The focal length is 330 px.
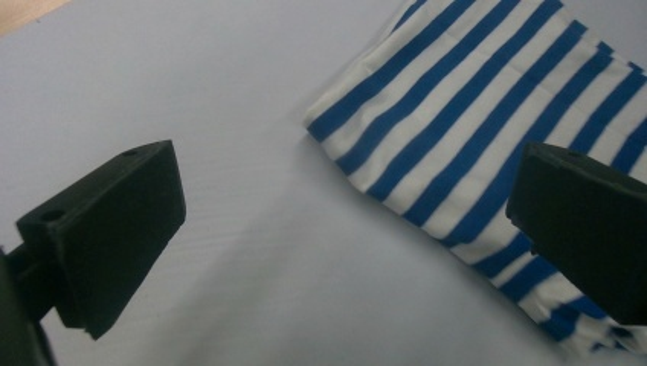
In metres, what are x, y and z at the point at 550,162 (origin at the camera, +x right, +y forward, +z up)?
(0.051, 0.074, 0.005)

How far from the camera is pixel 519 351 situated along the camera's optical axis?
0.430 ft

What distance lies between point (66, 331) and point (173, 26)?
0.157 m

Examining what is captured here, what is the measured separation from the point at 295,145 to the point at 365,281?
0.231 ft

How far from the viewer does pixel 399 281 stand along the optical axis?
5.46 inches

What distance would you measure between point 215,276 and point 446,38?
0.535 ft

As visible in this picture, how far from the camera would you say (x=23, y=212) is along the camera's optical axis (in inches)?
5.51

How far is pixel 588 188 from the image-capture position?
6.6cm

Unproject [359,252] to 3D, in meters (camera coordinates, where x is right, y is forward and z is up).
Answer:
(0.015, 0.142, -0.030)

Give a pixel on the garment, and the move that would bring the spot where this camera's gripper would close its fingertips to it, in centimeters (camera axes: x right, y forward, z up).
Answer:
(473, 130), offset (6.6, 4.7, 2.0)

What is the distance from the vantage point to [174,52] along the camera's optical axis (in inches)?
7.00

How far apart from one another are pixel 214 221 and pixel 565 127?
0.169 meters

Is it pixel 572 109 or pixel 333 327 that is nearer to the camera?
pixel 333 327

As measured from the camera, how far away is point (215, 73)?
0.571 feet

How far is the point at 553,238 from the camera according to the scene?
0.075 metres

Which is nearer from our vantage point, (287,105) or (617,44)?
(287,105)

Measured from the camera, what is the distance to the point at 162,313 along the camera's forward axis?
12.8 cm
